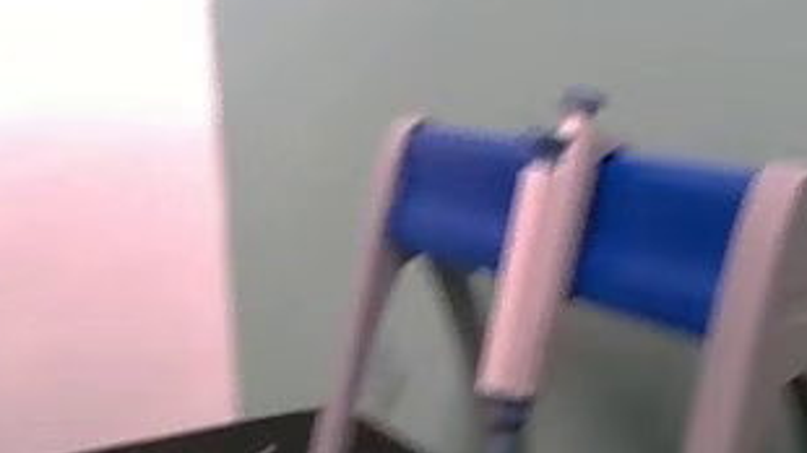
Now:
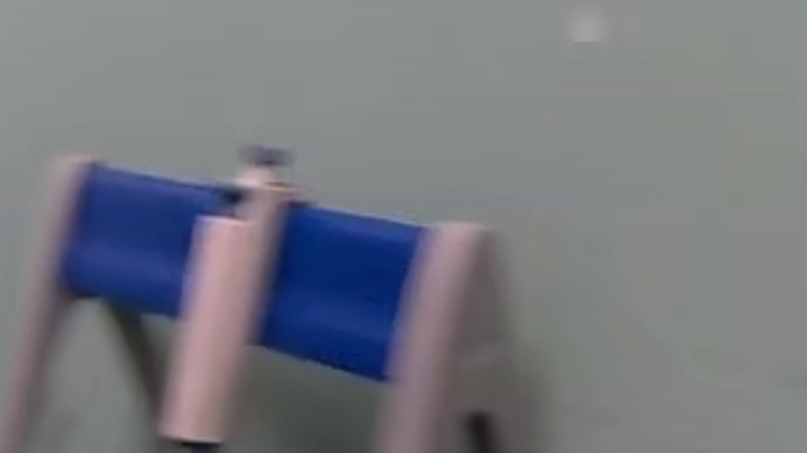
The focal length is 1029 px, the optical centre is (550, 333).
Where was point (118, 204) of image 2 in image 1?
[443, 158]
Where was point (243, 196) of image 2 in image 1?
[564, 144]
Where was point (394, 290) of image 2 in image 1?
[714, 237]
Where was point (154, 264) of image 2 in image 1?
[477, 217]
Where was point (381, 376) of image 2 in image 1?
[702, 333]
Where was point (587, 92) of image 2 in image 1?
out of view
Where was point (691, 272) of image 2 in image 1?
out of view
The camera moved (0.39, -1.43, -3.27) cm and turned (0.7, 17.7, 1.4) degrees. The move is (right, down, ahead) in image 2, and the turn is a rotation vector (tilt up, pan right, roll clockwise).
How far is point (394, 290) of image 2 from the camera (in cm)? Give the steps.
Same point in image 1: (714, 237)
Lens distortion: small
Without the rotation = (714, 237) rotated by (-0.7, -17.7, -1.4) degrees = (391, 250)
Shift in y = 250 - 290 = -40 px
Pixels from centre = 250 - 333 = -83 px
Depth = (focal length * move down - pixels from centre * move ahead) / shift = (1029 * (-1.43) - (-83) * (-3.27)) / (-40) = (-1471.47 - 271.41) / (-40) = -1742.88 / (-40) = 43.6 cm
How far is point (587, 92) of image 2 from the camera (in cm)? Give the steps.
Same point in image 1: out of view, so can't triangulate
Estimated depth ≈ 47.7 cm
